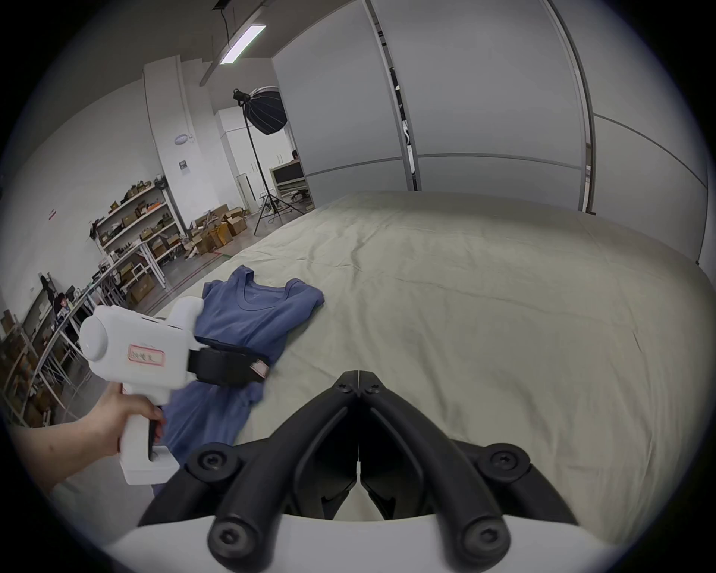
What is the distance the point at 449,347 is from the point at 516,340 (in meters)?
0.087

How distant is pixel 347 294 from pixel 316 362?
0.132 metres

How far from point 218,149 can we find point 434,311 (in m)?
6.428

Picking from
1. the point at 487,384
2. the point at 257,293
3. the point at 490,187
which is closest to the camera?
the point at 487,384

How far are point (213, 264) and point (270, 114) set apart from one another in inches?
88.94

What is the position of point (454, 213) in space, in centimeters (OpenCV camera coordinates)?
(27.4, -20.7, 54.0)

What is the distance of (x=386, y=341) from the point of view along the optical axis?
0.259m

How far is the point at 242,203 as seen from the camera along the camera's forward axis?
15.579 ft

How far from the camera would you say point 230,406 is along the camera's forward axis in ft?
0.695

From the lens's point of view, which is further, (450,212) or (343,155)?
(343,155)

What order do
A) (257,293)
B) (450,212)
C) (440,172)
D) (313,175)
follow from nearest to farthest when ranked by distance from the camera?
(257,293)
(450,212)
(440,172)
(313,175)

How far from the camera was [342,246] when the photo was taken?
50.6cm

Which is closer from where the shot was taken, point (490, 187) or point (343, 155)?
point (490, 187)

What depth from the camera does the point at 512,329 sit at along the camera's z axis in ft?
0.714

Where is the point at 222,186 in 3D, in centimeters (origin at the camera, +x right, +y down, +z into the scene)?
(-348.2, -257.2, 432.7)

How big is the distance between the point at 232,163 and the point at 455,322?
20.675ft

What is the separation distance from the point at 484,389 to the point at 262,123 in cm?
366.5

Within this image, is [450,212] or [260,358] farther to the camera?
[450,212]

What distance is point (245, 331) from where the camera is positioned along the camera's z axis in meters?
0.272

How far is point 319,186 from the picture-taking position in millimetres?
1633

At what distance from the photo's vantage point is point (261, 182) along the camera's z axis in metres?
4.616

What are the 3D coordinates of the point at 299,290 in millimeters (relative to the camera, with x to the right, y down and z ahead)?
(-102, 7, 364)

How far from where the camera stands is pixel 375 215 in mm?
647
